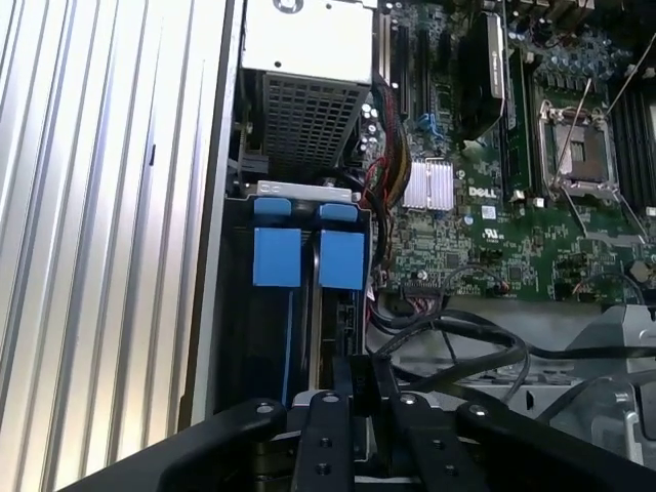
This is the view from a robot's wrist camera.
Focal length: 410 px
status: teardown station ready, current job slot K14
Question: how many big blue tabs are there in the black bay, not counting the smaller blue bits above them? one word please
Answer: two

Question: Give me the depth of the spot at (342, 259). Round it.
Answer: Looks like 0.18 metres.

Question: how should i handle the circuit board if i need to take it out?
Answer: hold it by its edges and ground yourself first so static doesn't damage it.

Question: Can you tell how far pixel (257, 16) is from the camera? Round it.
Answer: Approximately 0.19 metres.

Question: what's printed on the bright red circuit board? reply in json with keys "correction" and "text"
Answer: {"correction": "the circuit board is green, not red", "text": "DELL"}

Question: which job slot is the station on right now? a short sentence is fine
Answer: the station is on job slot K14.

